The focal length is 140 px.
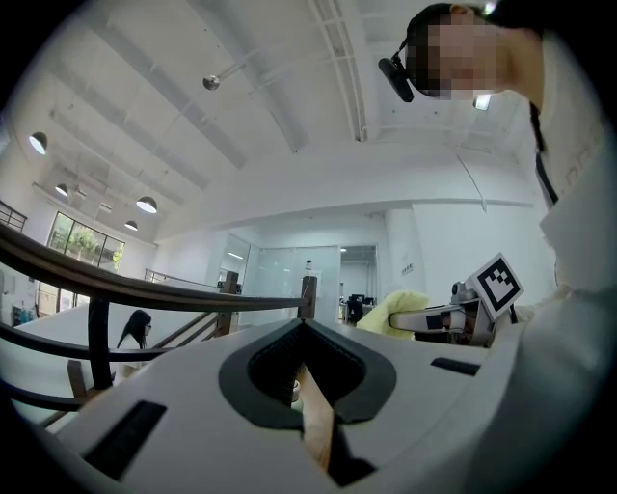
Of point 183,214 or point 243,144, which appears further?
point 183,214

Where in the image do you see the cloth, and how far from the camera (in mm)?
[388,312], 199 mm

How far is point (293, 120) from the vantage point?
6.991ft

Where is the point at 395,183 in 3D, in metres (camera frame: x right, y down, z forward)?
(1.213, -0.892, 1.765)

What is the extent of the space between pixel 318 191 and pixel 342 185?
36.9 centimetres

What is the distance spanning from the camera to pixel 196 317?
1.746 meters

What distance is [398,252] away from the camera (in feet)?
8.325

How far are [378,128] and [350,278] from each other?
4182mm

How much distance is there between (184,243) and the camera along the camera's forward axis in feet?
11.648

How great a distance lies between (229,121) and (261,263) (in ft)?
12.876

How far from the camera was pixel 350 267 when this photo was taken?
191.57 inches

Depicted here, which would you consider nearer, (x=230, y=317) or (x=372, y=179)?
(x=372, y=179)

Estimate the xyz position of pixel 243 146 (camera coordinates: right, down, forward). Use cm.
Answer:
(-145.2, -226.0, 270.0)

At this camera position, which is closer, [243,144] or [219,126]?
[219,126]

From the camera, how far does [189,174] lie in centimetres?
310.7

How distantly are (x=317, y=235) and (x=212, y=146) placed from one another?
354.7 centimetres

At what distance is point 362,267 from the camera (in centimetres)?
472.5

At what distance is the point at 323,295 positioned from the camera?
3693 mm
